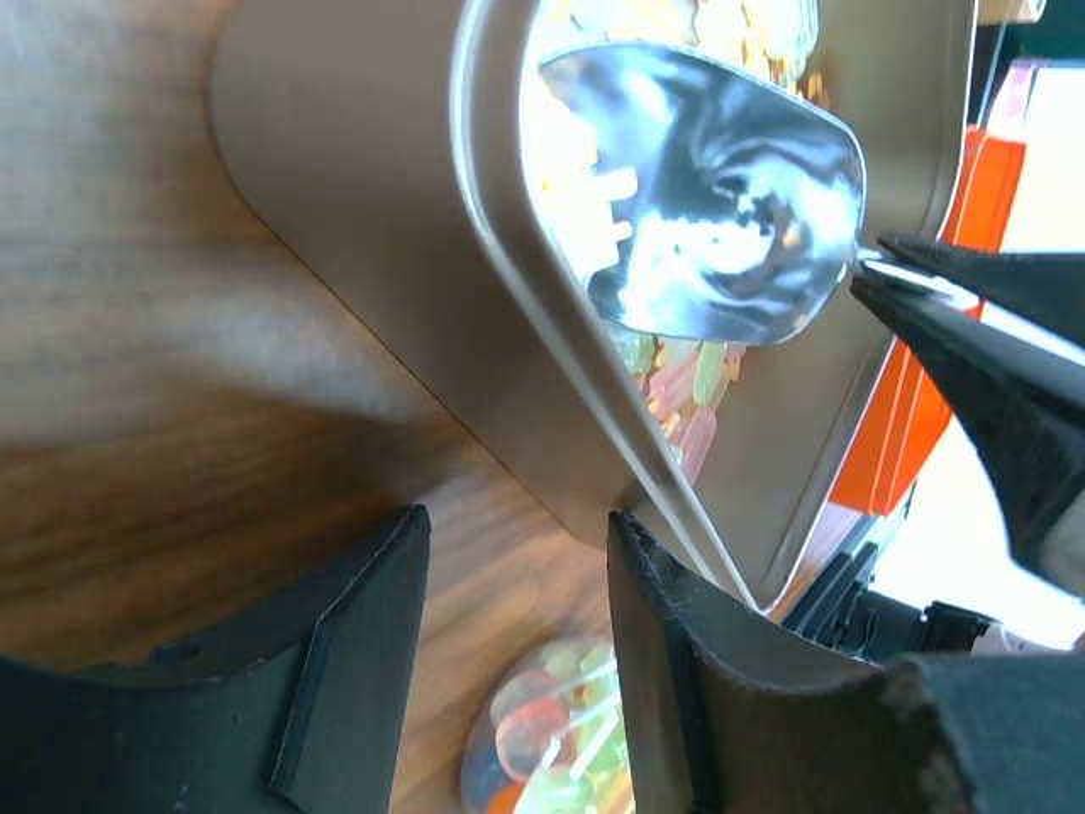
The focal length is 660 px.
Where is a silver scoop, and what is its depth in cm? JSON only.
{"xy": [743, 212], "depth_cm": 15.2}
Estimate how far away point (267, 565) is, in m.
0.125
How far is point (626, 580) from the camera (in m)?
0.110
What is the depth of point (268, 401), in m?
0.116
